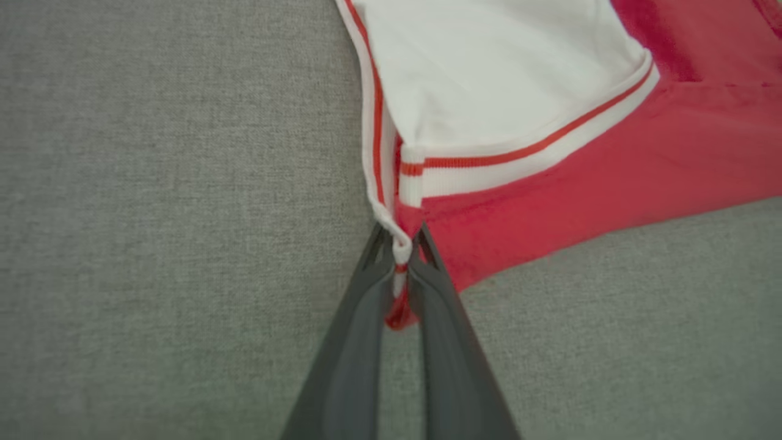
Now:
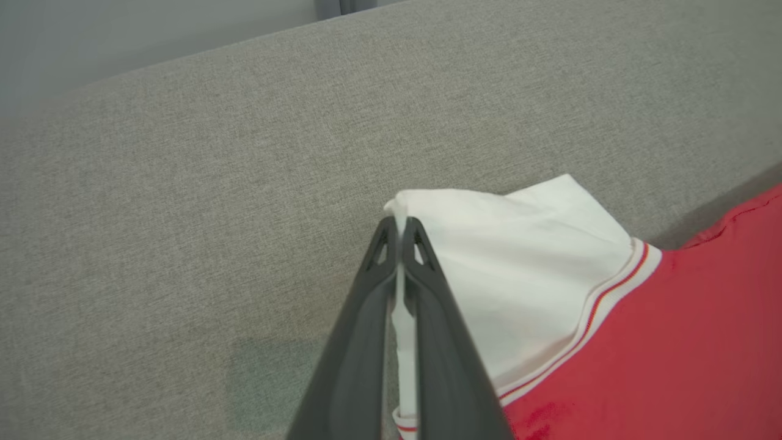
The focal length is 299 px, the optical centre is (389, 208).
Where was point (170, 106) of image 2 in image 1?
out of view
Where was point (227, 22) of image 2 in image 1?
out of view
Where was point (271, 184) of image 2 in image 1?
out of view
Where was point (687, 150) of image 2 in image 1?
out of view
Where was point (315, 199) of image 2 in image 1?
out of view
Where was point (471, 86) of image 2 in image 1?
out of view
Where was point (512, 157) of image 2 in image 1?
out of view
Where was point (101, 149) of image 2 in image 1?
out of view
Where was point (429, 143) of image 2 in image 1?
out of view
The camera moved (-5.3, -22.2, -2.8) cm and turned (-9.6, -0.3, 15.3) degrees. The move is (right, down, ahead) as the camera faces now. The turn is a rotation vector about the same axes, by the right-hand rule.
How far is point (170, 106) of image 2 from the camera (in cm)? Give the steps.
Match in image 1: out of view, so can't triangulate
Depth by eye ≈ 19.0 cm
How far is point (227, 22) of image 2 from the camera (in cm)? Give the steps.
Match in image 1: out of view, so can't triangulate
Depth by eye ≈ 45.6 cm
